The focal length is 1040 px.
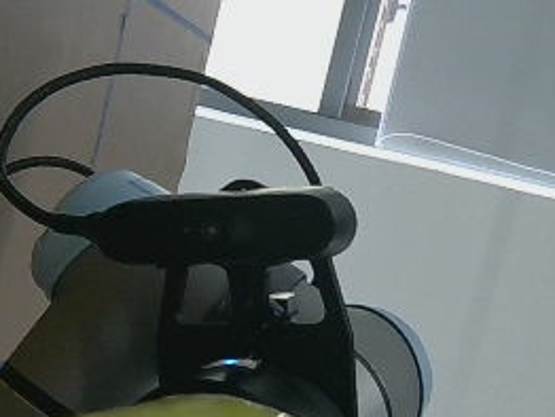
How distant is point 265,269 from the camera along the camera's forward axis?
0.36m

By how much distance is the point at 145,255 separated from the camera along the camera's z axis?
358 millimetres

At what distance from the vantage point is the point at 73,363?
442 millimetres

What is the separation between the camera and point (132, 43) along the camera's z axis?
1.04m

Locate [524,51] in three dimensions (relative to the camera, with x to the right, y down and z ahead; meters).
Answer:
(0.356, -0.227, 1.476)

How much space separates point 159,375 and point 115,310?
0.232ft

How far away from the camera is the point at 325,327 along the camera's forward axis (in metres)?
0.35

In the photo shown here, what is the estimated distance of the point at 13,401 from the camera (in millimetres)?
447

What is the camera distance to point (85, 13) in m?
0.93

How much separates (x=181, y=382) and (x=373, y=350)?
124 mm

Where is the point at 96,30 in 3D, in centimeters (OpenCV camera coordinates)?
(-16.4, -16.2, 96.4)

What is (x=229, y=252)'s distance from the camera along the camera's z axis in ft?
1.13

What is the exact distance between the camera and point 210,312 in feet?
1.21

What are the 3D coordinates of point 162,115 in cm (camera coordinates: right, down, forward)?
(-12.7, -10.3, 116.9)
